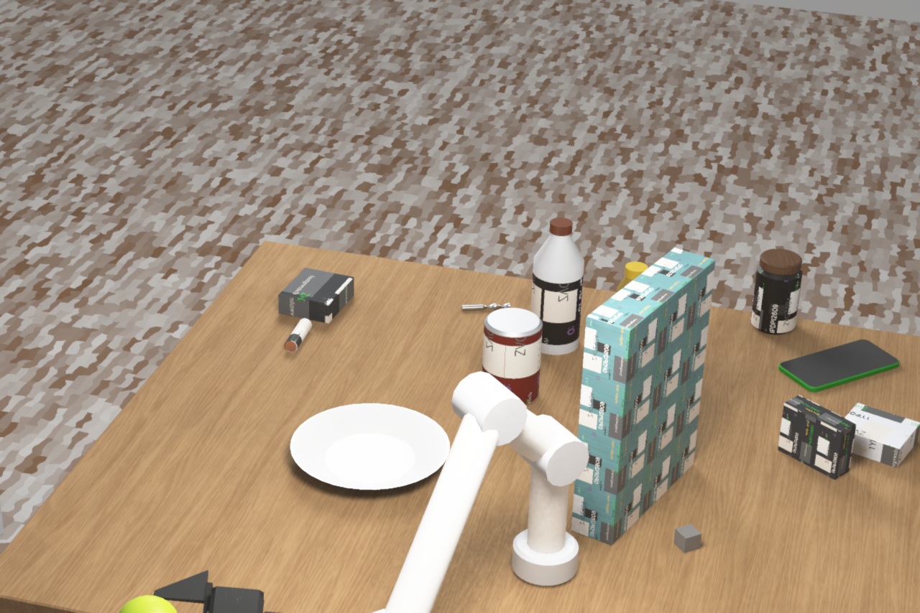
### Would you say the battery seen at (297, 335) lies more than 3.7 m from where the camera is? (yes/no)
no

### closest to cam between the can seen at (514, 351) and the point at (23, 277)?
the can seen at (514, 351)

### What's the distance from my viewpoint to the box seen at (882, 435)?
2.2 m

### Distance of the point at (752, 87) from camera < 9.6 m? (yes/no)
yes

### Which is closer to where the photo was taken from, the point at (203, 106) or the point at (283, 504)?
the point at (283, 504)

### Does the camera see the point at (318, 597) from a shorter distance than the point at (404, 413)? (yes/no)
yes

